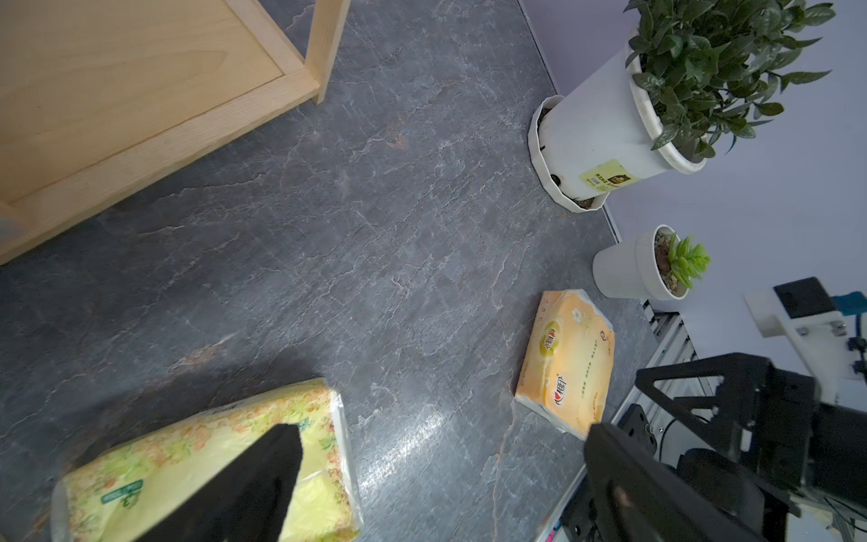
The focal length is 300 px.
1. Someone directly behind the camera, looking where it looks, wants to face the yellow-green pack at column 198, row 464. Should they turn right or left?
Left
2. Looking through the wrist camera, on which side of the gripper would you not find the yellow-green pack at column 198, row 464: right or left?
Right
